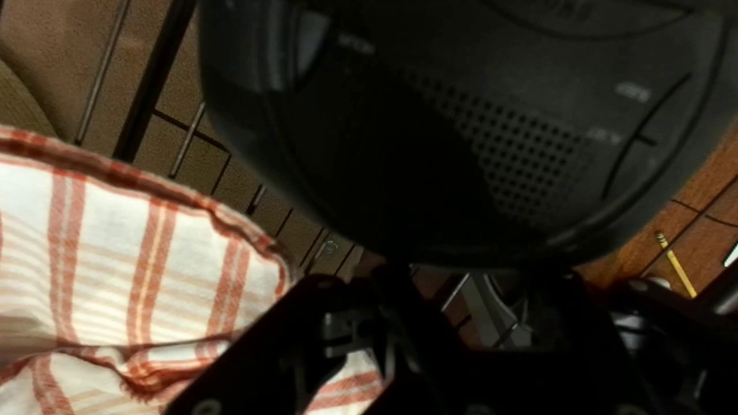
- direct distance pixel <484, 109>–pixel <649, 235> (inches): 23
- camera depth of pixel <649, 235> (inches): 22
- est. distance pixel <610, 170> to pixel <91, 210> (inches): 6
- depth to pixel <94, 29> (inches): 16
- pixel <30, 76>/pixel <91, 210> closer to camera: pixel <91, 210>
